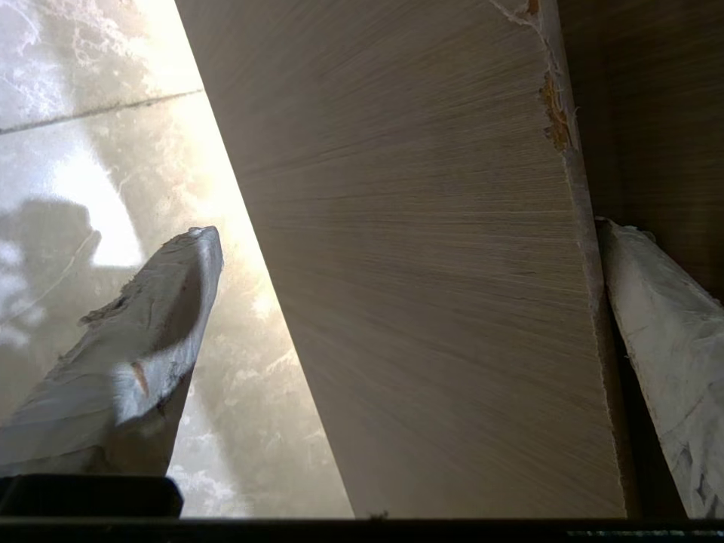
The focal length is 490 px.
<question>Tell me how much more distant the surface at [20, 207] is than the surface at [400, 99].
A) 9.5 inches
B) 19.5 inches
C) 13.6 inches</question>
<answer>A</answer>
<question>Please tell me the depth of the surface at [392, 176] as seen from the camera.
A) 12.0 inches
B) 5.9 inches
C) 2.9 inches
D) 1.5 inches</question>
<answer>B</answer>
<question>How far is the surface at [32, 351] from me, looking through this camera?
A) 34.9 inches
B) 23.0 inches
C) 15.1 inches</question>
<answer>C</answer>
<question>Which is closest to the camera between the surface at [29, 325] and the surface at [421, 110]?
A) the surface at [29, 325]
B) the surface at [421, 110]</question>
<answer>B</answer>
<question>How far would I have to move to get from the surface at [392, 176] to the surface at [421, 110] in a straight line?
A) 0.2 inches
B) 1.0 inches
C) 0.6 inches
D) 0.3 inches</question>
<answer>B</answer>
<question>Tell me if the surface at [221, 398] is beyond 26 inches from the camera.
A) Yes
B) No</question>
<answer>B</answer>
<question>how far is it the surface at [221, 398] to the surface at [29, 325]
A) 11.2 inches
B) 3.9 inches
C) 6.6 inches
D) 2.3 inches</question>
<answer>C</answer>
